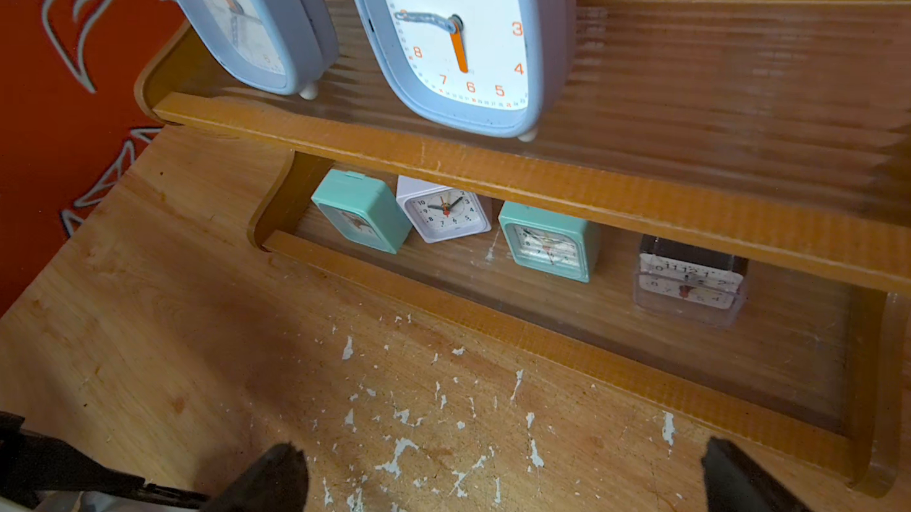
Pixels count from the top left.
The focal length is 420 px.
> Would a sideways shift to the camera's right take the gripper toward or away from the lowest tier at (562, 355)?
Toward.
> Quick one, camera's view: which side of the dark cube clock at (691, 278) is closer to the gripper, left or right?
Left.
> To move the dark cube clock at (691, 278) away from the middle of the image, do I slide it right or left?
Right.
